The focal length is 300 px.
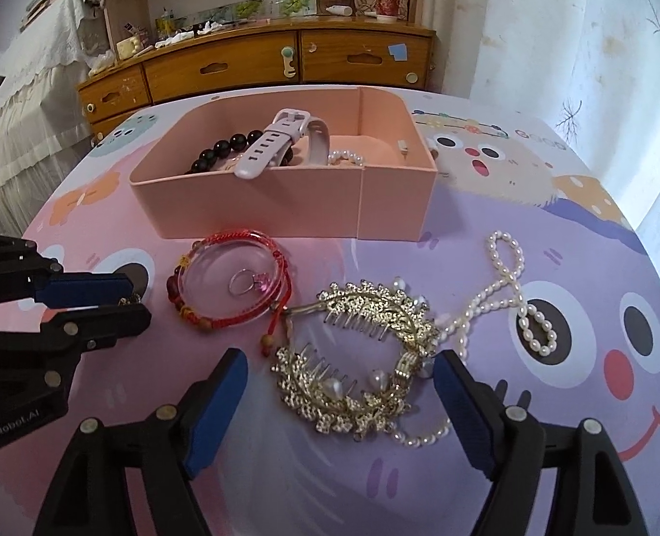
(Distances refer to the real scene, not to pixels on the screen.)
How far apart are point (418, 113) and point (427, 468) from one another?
32.7cm

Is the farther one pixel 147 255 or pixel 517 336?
pixel 147 255

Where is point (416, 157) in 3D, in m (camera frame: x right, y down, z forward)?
(0.049, -0.064, 0.157)

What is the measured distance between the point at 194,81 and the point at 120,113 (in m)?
0.335

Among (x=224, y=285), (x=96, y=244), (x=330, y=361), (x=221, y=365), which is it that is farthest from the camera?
(x=96, y=244)

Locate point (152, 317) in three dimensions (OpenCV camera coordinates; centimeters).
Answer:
(-9.7, 2.6, 13.8)

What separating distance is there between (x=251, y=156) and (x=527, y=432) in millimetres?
153

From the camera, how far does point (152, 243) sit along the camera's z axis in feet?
0.563

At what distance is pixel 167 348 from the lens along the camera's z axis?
0.416ft

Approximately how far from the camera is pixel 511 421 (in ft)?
0.203

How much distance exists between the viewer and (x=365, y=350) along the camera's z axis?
126 millimetres

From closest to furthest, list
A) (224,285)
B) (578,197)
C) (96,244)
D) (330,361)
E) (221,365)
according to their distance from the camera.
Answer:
(221,365) → (330,361) → (224,285) → (96,244) → (578,197)

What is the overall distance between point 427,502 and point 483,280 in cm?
11.7

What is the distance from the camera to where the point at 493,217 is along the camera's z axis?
18.0cm

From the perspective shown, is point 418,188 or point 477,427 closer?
point 477,427

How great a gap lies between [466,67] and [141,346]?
0.633m

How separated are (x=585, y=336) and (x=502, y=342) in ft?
0.212

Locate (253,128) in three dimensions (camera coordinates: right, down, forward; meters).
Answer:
(-0.069, -0.125, 0.237)

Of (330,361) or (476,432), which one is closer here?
(476,432)

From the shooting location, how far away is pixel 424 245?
163 mm

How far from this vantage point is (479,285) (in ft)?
0.477

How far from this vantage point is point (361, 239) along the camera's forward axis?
0.166 m

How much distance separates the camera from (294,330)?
0.435ft
